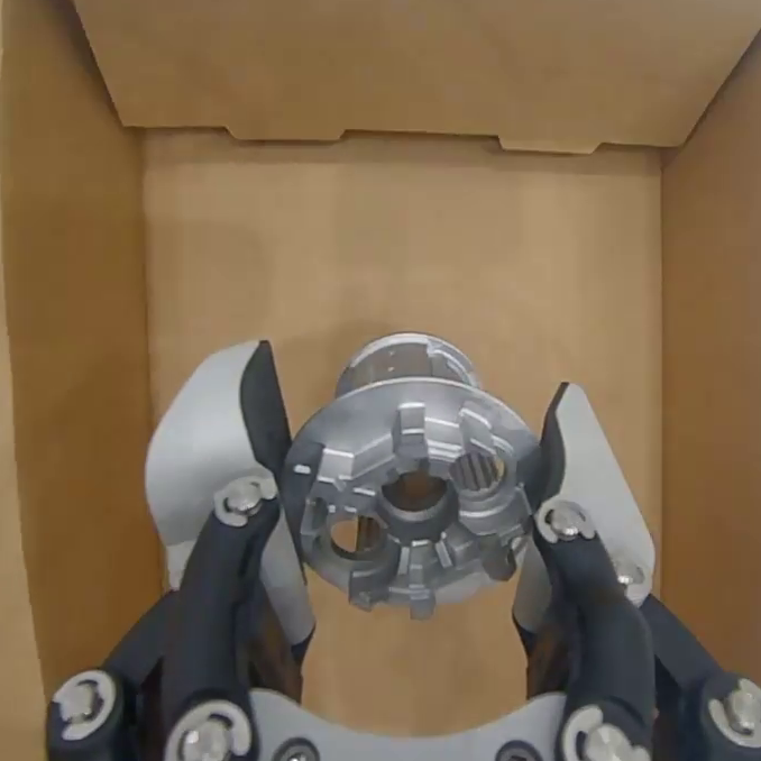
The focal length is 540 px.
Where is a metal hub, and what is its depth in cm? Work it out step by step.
Pixel: (400, 516)
Edge pixels: (338, 589), (490, 395)
Apparent size = √((490 − 338)² + (589 − 395)²) = 246 px
Physical size ≈ 5.5 cm
Depth = focal length × physical size / apparent size = 540 × 5.5 / 246 = 12.1 cm
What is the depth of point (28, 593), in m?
0.13
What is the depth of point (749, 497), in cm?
18.2
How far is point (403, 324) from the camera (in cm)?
20.2
